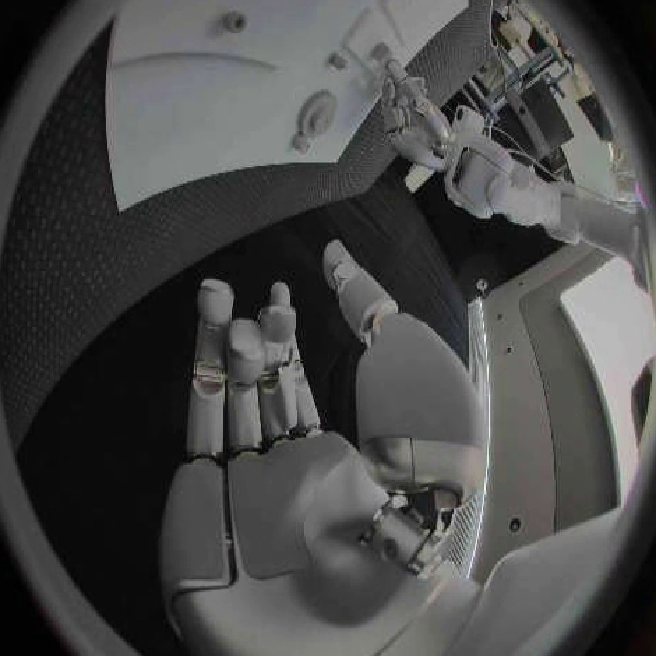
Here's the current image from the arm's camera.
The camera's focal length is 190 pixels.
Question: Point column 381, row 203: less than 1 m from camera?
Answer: Nope.

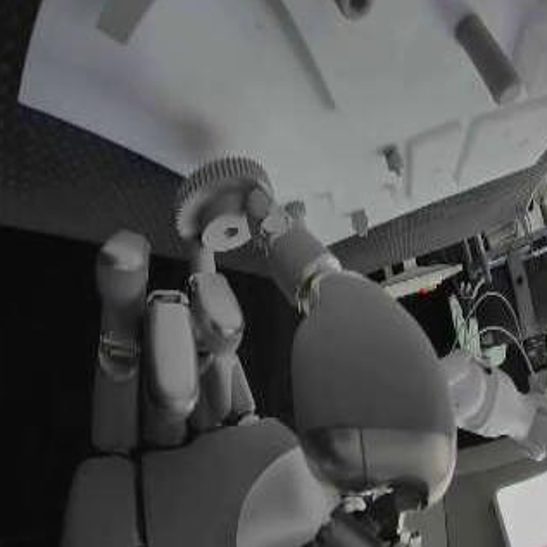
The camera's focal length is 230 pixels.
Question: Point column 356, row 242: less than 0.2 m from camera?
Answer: Nope.

